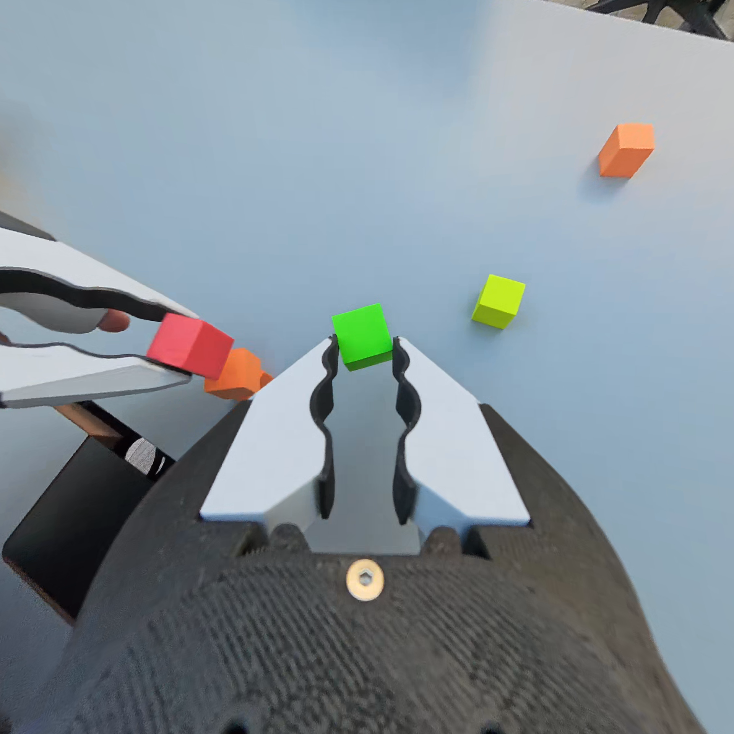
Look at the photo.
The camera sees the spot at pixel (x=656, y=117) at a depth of 28cm.
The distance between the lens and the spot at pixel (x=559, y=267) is 25cm.
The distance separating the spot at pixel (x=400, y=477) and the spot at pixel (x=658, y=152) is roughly 38cm.
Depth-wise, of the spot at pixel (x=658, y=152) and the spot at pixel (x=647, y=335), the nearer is the spot at pixel (x=647, y=335).
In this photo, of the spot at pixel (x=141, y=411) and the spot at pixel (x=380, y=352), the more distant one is the spot at pixel (x=141, y=411).
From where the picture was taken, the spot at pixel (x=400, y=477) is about 8cm away.
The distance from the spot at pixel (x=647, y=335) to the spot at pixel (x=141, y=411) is 38cm.
